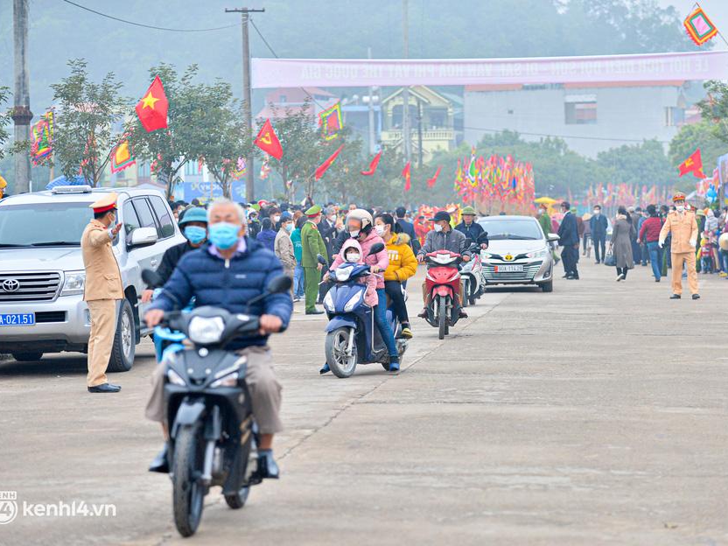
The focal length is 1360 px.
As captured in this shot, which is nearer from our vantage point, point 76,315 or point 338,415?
point 338,415

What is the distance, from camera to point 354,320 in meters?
13.6

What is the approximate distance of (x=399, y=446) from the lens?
9192 mm

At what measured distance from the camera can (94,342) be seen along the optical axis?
12.9m

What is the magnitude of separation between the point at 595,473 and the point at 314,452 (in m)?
1.89

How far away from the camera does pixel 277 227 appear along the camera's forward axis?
26.9m

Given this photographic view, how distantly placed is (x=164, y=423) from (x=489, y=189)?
67.3m

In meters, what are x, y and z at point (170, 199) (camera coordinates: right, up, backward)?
(-4.45, 1.68, -31.44)

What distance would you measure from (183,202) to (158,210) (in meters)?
9.67

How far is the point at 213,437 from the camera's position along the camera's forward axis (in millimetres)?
6692

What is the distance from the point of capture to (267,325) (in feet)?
23.0

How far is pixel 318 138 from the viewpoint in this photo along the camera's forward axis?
53734 millimetres

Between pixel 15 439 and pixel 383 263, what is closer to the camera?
pixel 15 439

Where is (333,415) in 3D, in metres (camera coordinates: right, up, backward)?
(-0.24, -1.12, -10.73)

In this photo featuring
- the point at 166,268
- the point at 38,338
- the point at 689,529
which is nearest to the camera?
the point at 689,529

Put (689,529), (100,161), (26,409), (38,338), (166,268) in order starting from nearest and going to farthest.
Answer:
1. (689,529)
2. (166,268)
3. (26,409)
4. (38,338)
5. (100,161)

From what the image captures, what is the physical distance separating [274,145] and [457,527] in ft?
109

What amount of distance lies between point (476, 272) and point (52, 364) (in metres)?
8.90

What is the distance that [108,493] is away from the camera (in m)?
7.83

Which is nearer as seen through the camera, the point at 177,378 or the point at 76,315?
the point at 177,378

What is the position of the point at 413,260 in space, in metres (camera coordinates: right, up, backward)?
(0.53, 0.14, -14.66)

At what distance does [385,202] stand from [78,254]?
57.3m

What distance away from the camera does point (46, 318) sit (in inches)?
559
